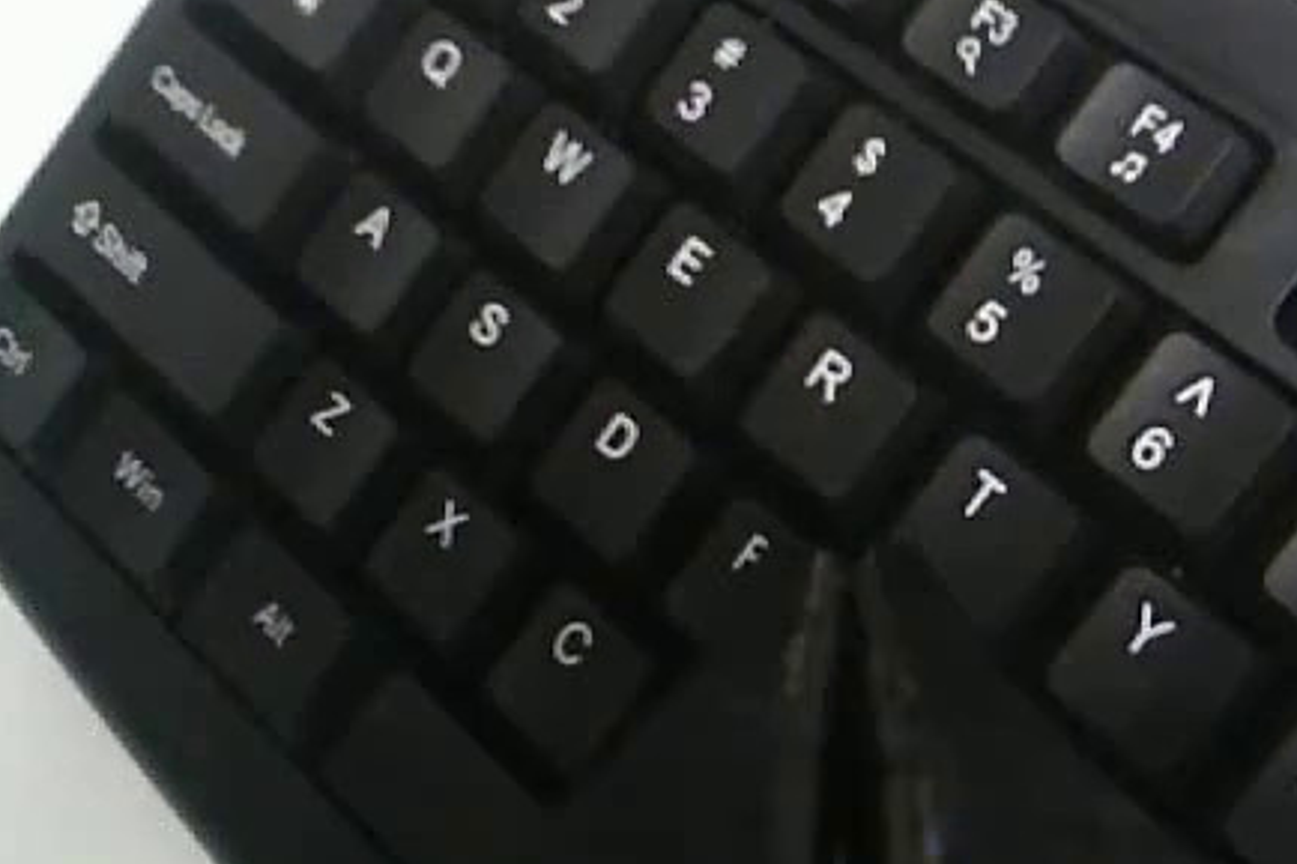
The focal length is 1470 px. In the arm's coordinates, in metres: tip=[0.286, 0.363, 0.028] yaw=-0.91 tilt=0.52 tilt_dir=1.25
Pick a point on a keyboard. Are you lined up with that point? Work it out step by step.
Keyboard: pixel (623, 168)
Where the gripper would land: (905, 685)
Offset right in the picture: about -0.032 m
Offset up in the picture: about 0.052 m
Picture right, in the arm's axes = (cos(yaw), sin(yaw)) = (cos(-0.91), sin(-0.91)) = (0.614, -0.790)
Picture up, in the arm's axes = (-sin(yaw), cos(yaw)) = (0.790, 0.614)
Move = offset right * picture right + offset up * picture up = -0.032 * (0.614, -0.790) + 0.052 * (0.790, 0.614) = (0.021, 0.057) m
Goal = tip + move = (0.286, 0.363) + (0.021, 0.057) = (0.307, 0.420) m
Length of the move = sqrt(0.021^2 + 0.057^2) = 0.061 m
Lined up (within 0.02 m)? 0.061 >= 0.02, so no
